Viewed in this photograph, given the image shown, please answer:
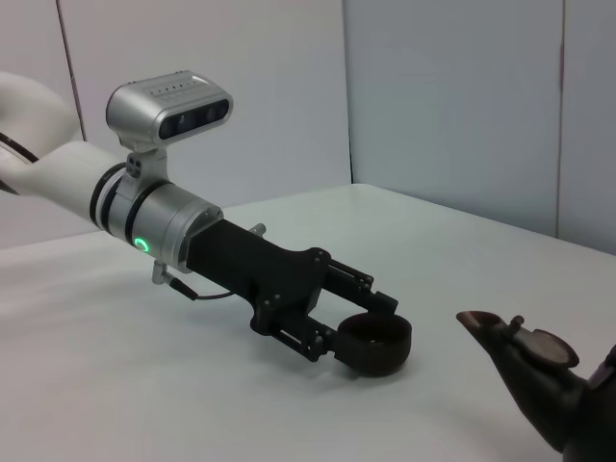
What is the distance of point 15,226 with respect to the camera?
745 mm

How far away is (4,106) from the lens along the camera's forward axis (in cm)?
44.9

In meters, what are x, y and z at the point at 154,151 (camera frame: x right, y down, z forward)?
(-0.109, -0.055, 0.397)

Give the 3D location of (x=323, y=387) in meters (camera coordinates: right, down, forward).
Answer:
(0.006, 0.102, 0.384)

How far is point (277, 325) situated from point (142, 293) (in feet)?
0.772

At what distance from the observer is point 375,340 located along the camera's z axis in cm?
40.1

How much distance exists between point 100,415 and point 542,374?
269 mm

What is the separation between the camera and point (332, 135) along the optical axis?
0.918 metres

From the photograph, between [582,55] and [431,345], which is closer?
[431,345]

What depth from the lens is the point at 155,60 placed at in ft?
2.504

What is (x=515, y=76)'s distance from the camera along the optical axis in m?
0.649

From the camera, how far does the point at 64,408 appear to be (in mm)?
382

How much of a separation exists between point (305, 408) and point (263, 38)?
1.980 feet

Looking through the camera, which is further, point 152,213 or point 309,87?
point 309,87

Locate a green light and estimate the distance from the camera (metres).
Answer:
(141, 243), 0.406 metres

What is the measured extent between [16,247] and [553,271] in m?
0.634

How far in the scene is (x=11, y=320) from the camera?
0.526m

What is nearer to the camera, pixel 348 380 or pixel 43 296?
pixel 348 380
